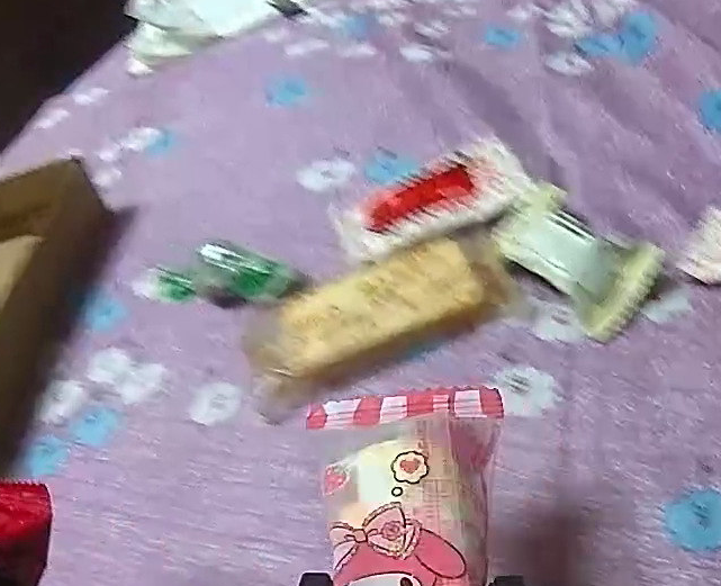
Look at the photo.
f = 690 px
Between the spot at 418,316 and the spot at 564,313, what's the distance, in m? 0.045 m
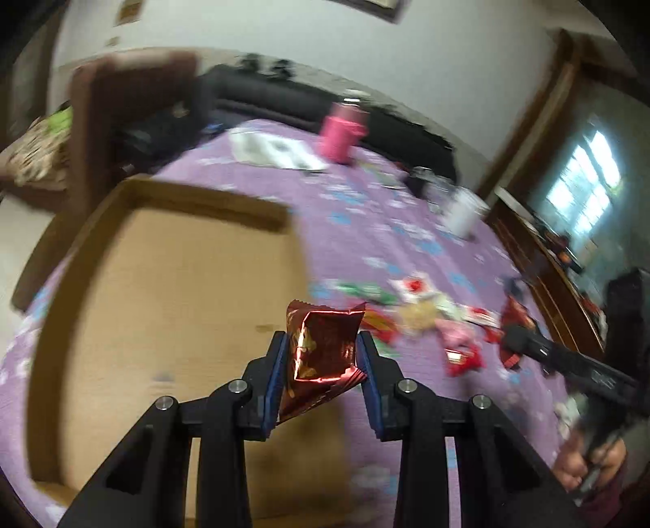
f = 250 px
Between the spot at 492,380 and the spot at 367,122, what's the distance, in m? 1.496 m
